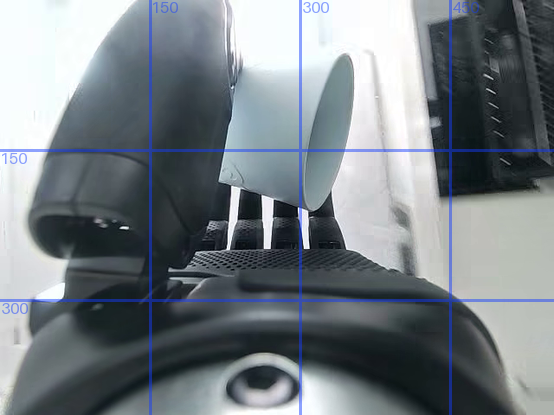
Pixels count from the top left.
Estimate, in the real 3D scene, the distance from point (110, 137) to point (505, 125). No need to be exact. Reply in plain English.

Going straight from point (110, 137) to point (505, 125) covers 0.68 meters.

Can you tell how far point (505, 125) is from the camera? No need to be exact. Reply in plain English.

Point (505, 125) lies at roughly 0.50 meters from the camera.

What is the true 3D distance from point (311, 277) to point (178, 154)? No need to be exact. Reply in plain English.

As the crow flies, point (311, 277) to point (178, 154) is 0.05 meters.

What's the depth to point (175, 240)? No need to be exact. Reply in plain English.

The distance between the lens and point (175, 240) is 0.06 meters.

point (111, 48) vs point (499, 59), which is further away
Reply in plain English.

Between point (499, 59) and point (111, 48), the one that lies farther from the camera is point (499, 59).

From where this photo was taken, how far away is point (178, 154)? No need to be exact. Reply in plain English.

The z-distance from the camera to point (178, 154) is 0.07 meters.

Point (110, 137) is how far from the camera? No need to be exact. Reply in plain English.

The camera sees point (110, 137) at a depth of 0.06 meters.

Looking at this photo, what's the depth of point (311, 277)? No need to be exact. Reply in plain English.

From the lens, point (311, 277) is about 0.06 meters away.

